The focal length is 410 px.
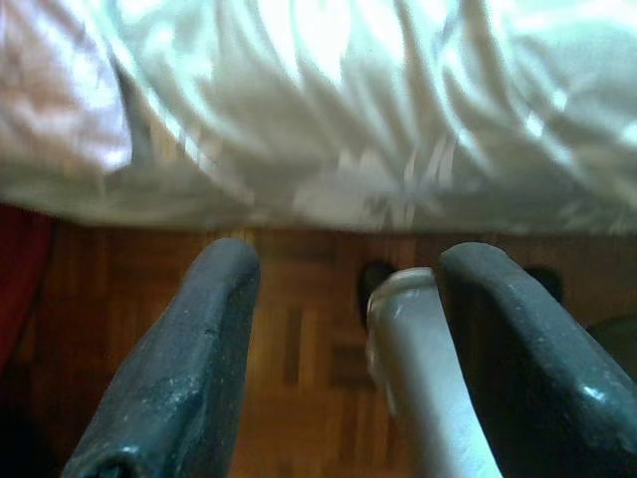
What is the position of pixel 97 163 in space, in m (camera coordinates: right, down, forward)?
(-0.137, -0.046, 0.246)

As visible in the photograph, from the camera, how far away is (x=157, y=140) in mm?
256

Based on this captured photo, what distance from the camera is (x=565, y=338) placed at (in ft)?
0.201

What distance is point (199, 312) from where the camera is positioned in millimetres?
66

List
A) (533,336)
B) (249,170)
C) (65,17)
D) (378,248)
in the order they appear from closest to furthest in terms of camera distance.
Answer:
(533,336) → (65,17) → (249,170) → (378,248)

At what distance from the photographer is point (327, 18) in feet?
0.746

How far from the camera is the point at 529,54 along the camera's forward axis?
22.3 centimetres

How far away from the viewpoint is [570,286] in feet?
2.124

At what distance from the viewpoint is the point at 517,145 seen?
0.783 ft

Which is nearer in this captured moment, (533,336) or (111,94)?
(533,336)

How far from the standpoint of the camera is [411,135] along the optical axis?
243 millimetres

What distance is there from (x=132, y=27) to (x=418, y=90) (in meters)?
0.165

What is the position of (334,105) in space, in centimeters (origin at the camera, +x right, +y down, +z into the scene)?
(1.0, -7.9, 23.6)

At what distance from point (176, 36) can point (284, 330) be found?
1.736ft

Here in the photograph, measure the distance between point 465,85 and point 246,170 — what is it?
0.486 ft

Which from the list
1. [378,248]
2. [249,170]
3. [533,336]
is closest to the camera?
[533,336]

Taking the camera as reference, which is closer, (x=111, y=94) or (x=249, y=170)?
(x=111, y=94)

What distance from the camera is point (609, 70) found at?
0.220m

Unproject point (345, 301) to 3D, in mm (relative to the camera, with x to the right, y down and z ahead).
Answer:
(47, 106, 667)

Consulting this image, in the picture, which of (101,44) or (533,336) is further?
(101,44)

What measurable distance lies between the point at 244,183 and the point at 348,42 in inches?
4.59

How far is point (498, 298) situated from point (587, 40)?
224mm

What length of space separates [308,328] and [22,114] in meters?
0.520
